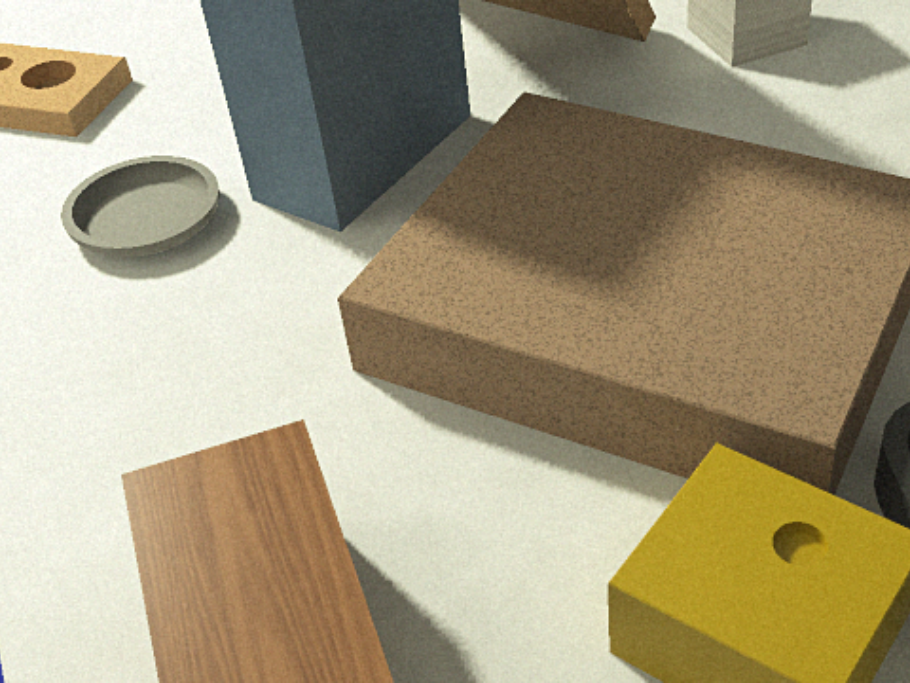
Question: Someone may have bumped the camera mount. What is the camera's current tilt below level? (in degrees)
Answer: 43

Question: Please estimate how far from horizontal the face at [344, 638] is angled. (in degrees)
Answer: 0

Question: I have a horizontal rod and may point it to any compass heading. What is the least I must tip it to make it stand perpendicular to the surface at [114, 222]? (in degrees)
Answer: 90

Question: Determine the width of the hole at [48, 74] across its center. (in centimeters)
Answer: 3

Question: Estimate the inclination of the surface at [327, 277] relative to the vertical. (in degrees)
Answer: 90

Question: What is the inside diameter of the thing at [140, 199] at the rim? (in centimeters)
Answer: 6

